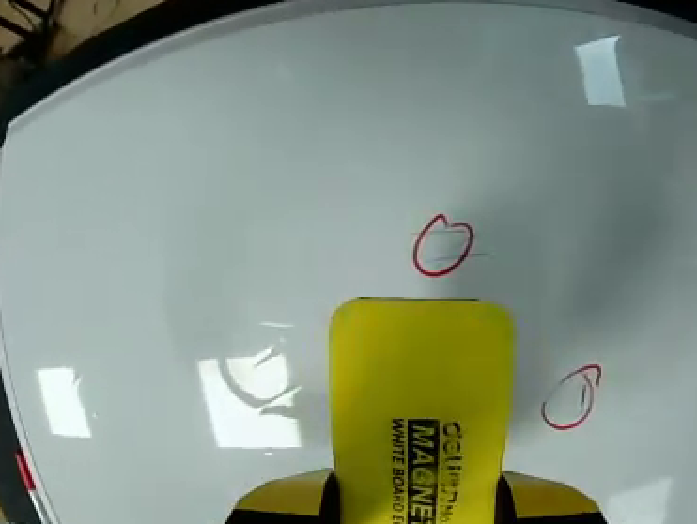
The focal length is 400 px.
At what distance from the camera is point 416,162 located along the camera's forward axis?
191 millimetres

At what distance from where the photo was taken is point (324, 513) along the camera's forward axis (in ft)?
0.25

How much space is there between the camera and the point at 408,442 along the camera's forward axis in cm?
8.8

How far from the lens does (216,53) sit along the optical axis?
211 millimetres

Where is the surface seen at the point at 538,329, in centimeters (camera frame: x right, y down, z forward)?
(9.4, 3.3, 18.0)

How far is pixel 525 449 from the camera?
0.18 metres

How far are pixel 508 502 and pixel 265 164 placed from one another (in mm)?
186

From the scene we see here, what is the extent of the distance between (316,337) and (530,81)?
177 mm

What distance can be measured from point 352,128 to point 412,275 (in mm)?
81

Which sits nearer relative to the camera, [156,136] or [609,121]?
[609,121]

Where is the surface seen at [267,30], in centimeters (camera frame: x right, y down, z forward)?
(-5.3, -13.8, 20.6)

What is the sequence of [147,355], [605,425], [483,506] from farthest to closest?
[147,355], [605,425], [483,506]

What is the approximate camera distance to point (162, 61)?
21.8 centimetres

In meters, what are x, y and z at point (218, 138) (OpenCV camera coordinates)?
(-0.075, -0.070, 0.209)

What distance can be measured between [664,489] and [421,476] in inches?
8.58

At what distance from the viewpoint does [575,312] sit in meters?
0.18

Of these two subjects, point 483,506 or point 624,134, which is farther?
point 624,134

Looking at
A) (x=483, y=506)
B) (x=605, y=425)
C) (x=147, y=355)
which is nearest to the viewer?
(x=483, y=506)

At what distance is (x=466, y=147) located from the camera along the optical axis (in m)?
0.19

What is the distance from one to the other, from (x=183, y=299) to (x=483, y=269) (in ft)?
0.53

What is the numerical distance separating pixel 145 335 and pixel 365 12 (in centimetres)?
22.5

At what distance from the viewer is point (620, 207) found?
173mm

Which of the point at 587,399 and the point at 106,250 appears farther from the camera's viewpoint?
the point at 106,250
